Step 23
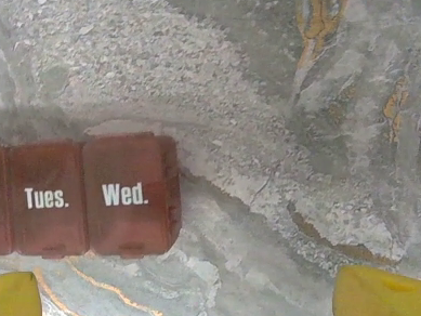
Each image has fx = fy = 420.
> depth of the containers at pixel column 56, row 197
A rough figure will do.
0.14 m
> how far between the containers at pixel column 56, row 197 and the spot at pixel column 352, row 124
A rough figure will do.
0.10 m
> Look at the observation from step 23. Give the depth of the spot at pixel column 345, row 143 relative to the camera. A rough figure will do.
0.15 m
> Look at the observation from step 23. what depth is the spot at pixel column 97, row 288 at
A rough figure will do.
0.17 m
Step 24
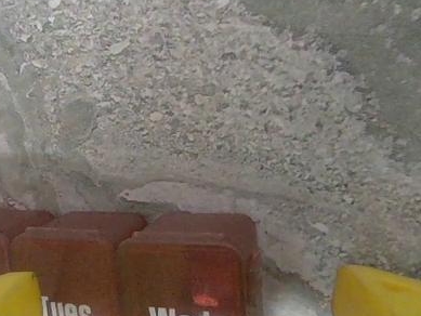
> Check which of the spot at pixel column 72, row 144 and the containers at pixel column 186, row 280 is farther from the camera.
The spot at pixel column 72, row 144
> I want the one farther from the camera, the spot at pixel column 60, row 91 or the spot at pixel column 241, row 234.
The spot at pixel column 60, row 91
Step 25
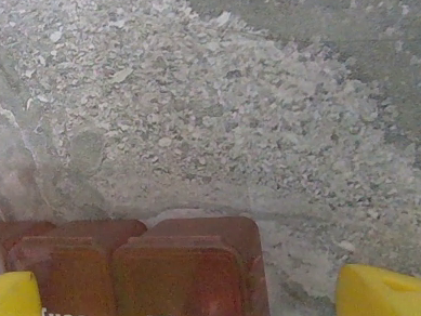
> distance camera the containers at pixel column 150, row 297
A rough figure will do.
0.09 m
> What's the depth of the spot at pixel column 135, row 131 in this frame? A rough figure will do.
0.11 m
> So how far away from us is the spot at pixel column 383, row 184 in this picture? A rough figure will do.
0.09 m
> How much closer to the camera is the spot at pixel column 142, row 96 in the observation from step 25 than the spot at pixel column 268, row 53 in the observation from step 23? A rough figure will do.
0.04 m
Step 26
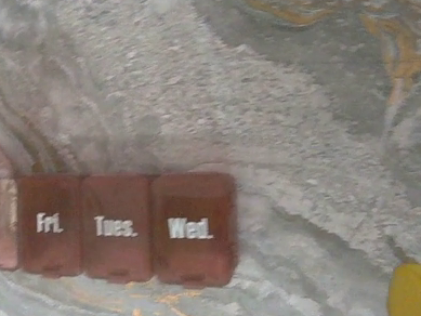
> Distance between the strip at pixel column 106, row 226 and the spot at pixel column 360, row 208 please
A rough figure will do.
0.09 m
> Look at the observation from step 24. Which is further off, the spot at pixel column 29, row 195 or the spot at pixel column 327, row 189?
The spot at pixel column 29, row 195
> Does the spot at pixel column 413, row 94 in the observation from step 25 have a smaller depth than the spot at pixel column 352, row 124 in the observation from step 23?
Yes
